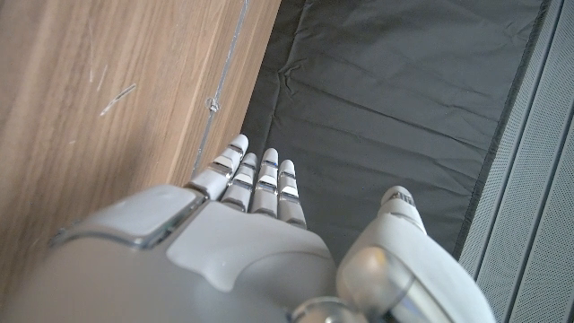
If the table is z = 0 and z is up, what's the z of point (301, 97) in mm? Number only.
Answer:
148
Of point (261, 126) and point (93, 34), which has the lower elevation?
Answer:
point (93, 34)
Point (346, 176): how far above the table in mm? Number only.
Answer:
365
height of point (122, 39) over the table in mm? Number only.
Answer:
0
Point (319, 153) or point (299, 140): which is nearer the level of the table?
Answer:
point (299, 140)
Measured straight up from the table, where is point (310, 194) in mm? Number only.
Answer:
270
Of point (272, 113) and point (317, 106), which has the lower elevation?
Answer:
point (272, 113)
